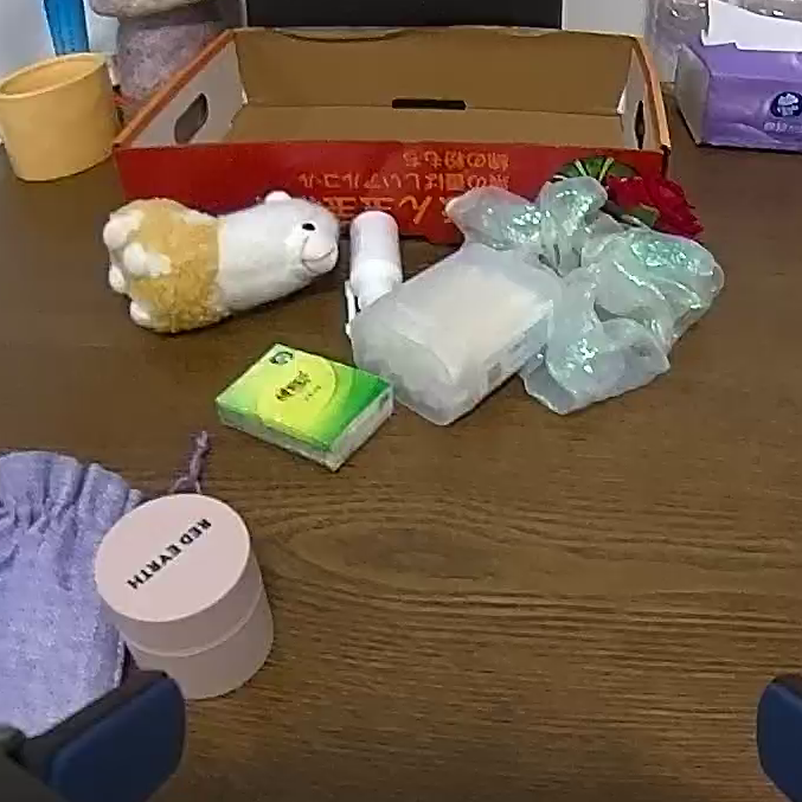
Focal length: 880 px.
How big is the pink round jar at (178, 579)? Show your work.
Physical size ~ 7.3 cm
Edges: (156, 499), (211, 698)
Size in the image = sqrt((211 - 156)**2 + (698 - 499)**2) = 206 px
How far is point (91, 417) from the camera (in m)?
0.41
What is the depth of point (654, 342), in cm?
41.8
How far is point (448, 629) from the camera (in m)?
0.32
